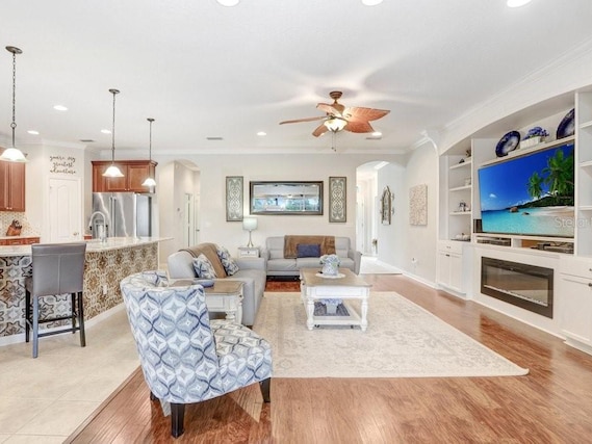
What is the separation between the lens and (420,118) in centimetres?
513

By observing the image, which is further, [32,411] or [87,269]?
[87,269]

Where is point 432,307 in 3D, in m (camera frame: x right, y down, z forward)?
(1.89, 1.19, 4.72)

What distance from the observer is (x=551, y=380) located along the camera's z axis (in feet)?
8.59

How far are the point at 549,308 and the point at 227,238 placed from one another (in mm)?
5623

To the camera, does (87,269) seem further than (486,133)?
No

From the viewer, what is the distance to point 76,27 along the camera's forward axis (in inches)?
101

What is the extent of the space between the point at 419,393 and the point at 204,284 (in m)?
2.01

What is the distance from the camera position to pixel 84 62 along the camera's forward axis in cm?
316

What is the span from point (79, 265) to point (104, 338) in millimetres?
824

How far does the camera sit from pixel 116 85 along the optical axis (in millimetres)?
3703

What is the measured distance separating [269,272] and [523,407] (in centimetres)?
470

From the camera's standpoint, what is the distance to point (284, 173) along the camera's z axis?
7.34 meters

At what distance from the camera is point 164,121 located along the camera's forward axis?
5.11 m

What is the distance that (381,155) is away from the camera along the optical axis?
24.3 ft

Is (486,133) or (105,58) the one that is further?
(486,133)

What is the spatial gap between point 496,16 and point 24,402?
14.2ft

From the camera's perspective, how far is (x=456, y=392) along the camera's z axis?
241 cm

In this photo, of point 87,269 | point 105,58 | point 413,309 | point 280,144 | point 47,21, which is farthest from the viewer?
point 280,144

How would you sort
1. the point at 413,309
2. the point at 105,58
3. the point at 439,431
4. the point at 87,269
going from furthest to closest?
1. the point at 413,309
2. the point at 87,269
3. the point at 105,58
4. the point at 439,431

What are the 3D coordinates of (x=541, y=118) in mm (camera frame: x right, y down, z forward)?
(2968, -1261, 4159)

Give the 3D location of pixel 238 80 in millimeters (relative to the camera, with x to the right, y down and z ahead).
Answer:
(-630, -1546, 3614)

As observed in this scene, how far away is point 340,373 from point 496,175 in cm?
353
